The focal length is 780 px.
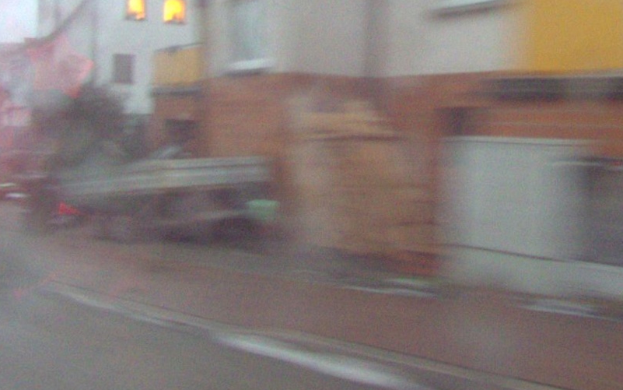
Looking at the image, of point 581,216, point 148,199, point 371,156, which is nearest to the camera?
point 581,216

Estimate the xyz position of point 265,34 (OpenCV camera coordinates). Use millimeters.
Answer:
(-668, -2319, 11445)

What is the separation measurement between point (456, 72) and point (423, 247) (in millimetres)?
2846

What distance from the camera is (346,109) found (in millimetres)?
11391

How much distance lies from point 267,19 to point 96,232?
4023 millimetres

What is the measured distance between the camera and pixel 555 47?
7.05 meters

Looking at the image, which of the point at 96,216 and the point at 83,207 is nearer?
the point at 96,216

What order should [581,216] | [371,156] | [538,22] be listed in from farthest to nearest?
[371,156]
[538,22]
[581,216]

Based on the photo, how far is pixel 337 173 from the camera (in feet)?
33.3

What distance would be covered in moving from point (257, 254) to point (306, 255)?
2.11 feet

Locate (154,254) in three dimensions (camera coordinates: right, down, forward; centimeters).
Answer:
(-205, 75, 1041)

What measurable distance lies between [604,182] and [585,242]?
0.51m

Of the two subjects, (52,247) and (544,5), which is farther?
(52,247)

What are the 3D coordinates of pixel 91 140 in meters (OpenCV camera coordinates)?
(-5.75, -1.41, 20.76)

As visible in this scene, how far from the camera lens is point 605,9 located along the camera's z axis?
6.68 m

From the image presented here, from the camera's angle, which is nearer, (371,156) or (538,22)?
(538,22)

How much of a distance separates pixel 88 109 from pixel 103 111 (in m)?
0.86

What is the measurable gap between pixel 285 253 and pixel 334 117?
82.2 inches

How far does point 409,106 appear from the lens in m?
10.8

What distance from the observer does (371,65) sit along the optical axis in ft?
38.0

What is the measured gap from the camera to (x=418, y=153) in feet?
35.1

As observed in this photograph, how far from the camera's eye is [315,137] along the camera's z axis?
416 inches

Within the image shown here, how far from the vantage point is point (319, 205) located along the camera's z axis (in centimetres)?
1048
